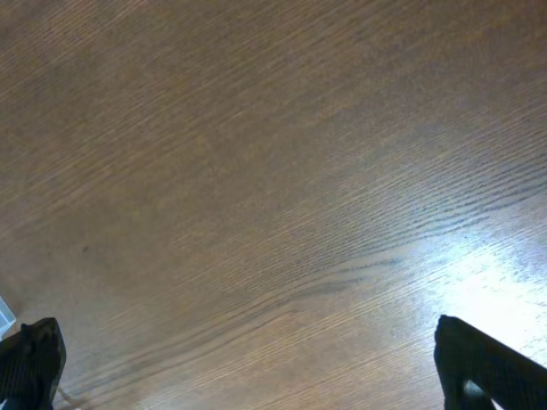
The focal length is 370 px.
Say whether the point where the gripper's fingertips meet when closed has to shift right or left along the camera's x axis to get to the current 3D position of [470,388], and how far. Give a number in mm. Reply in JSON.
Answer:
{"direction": "right", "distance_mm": 51}

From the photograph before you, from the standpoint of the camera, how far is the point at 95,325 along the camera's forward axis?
32.0 centimetres

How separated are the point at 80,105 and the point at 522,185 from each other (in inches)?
13.96

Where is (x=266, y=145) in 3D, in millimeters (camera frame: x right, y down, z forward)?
(-7, -47, 292)

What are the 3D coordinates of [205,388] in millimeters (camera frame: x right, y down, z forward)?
(-63, 170, 335)

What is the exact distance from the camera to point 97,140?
0.288 metres

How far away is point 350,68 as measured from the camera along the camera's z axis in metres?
0.283

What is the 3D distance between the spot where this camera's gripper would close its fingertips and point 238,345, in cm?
25.1

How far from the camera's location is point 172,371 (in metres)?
0.331

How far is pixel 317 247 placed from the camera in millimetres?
311

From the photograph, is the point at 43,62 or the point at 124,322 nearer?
the point at 43,62

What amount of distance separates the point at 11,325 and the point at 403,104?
38.7 cm

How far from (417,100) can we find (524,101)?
0.079m

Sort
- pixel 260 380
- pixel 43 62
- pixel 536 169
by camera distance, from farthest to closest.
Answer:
pixel 260 380, pixel 536 169, pixel 43 62

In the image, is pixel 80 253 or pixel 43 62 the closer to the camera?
pixel 43 62

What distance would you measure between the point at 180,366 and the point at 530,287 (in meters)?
0.306

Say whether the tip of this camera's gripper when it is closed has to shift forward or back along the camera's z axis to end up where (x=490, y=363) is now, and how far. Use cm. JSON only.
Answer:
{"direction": "back", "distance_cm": 1.9}

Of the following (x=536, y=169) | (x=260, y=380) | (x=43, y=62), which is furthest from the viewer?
(x=260, y=380)

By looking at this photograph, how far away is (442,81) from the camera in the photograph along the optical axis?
28.7cm

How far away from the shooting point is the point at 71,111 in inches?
11.12

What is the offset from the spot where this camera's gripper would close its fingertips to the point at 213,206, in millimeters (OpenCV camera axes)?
(-41, -33, 207)

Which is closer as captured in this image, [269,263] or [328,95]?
[328,95]

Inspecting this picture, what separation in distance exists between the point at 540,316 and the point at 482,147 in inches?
6.07

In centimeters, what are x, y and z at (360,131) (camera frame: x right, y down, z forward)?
(6.6, -5.7, 29.3)

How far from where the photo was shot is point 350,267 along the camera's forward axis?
12.40 inches

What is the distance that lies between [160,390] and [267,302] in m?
0.134

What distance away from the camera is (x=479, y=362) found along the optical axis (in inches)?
3.07
